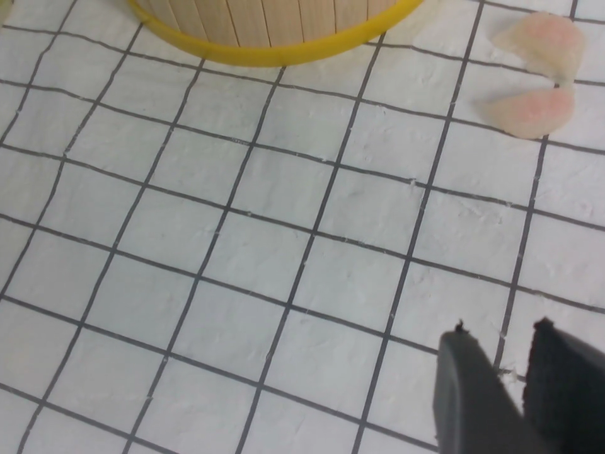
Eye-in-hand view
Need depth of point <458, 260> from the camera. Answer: roughly 11.0 in
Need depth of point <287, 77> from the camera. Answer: roughly 13.1 in
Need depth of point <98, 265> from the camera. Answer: roughly 11.8 in
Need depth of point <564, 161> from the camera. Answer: roughly 11.6 in
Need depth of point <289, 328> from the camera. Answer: roughly 10.8 in
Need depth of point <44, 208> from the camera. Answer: roughly 12.5 in
